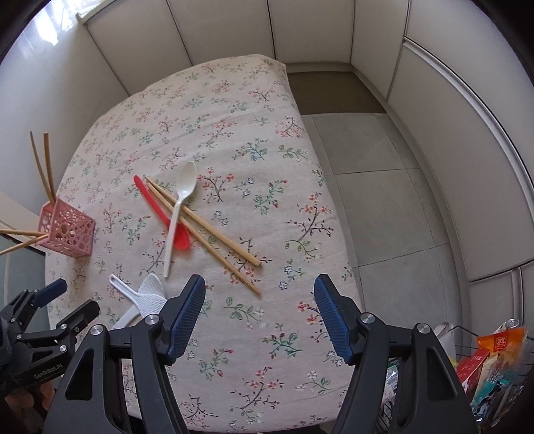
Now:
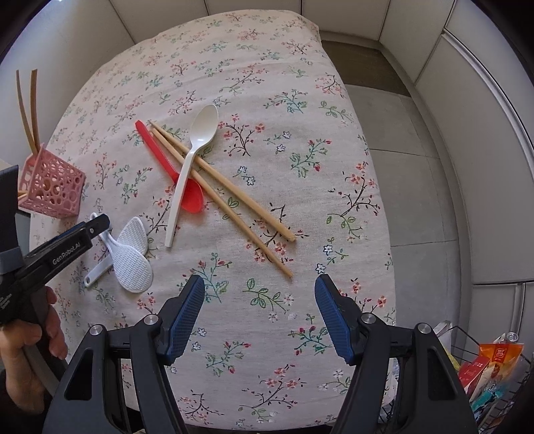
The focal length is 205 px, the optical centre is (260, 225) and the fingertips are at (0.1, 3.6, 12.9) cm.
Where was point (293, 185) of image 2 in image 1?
[257, 221]
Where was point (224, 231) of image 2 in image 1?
[206, 262]
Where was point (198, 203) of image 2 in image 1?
[186, 242]
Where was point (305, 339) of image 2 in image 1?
[277, 344]
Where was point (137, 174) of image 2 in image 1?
[138, 221]
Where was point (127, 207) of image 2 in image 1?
[132, 248]
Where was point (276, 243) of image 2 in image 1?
[246, 268]
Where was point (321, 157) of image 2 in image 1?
[279, 195]
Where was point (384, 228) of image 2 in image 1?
[339, 246]
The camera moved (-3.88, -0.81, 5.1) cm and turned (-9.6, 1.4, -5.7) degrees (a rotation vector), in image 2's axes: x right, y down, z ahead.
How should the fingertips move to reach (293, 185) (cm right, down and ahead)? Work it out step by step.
Match in image 1: (257, 221)
Lens distortion: small
Without the rotation = (257, 221) rotated by (9.6, -1.4, 5.7) degrees = (254, 186)
Disparity in x = 254 - 293 = -39 px
Pixels from centre = 254 - 260 = -6 px
Depth = (focal length · move right - pixels from centre · move ahead) / disparity = (205 · (-3.88) - (-6) · 5.1) / (-39) = (-795.4 - (-30.6)) / (-39) = -764.8 / (-39) = 19.6 cm
Right of the camera ≈ 3.2 cm
Down from the camera ≈ -4.0 cm
From the fingertips = (right, down, depth) - fingertips = (3.2, -4.0, 19.6) - (0.1, 3.6, 12.9) = (3.1, -7.6, 6.7) cm
Would closing now pinch that exact spot? no
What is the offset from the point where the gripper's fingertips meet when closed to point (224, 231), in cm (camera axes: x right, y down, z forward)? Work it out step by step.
Match in image 1: (206, 262)
Lens distortion: too large to triangulate
Depth ≈ 18.8 cm
Right of the camera = (x - centre x) · depth / focal length = (224 - 260) · 18.8 / 205 = -3.3 cm
Down from the camera = (y - centre y) · depth / focal length = (231 - 225) · 18.8 / 205 = 0.6 cm
From the fingertips = (right, down, depth) - fingertips = (-3.3, 0.6, 18.8) - (0.1, 3.6, 12.9) = (-3.4, -3.0, 5.9) cm
Would closing now pinch that exact spot? no
